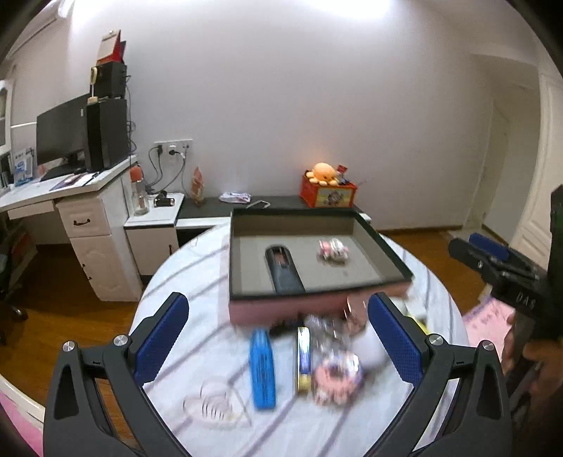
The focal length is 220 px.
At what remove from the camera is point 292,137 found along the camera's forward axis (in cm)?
130.3

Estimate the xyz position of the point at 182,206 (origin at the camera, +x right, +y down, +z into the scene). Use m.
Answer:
(-0.565, -0.146, 1.217)

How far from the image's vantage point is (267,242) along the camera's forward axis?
1.416 feet

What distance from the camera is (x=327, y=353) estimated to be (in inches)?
9.26

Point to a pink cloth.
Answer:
(489, 320)

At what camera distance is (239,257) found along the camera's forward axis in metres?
0.384

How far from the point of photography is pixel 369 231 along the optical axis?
425 millimetres

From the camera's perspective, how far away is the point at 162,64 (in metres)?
0.848

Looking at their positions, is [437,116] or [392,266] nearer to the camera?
[392,266]

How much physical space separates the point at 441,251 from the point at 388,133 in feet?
4.545

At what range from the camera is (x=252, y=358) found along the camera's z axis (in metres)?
0.215

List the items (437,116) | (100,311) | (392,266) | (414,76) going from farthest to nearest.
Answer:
(437,116) → (414,76) → (100,311) → (392,266)

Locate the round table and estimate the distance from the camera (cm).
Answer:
(197, 281), 32.1 cm

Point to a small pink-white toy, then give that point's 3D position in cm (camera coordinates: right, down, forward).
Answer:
(333, 249), at (10.6, 3.3, 39.1)

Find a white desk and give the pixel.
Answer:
(70, 190)

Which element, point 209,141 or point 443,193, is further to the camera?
point 443,193

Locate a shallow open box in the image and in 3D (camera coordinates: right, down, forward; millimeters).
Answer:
(383,246), at (204, 29, 378)

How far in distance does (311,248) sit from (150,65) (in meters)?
1.346

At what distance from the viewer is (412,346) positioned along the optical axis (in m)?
0.061

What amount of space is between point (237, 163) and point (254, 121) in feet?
0.935

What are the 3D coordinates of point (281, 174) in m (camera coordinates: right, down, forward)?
(0.036, -0.381, 1.418)

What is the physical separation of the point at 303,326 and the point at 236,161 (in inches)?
47.87

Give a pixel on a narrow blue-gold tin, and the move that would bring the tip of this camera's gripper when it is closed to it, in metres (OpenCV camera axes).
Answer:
(303,358), offset (0.031, 0.108, 0.082)
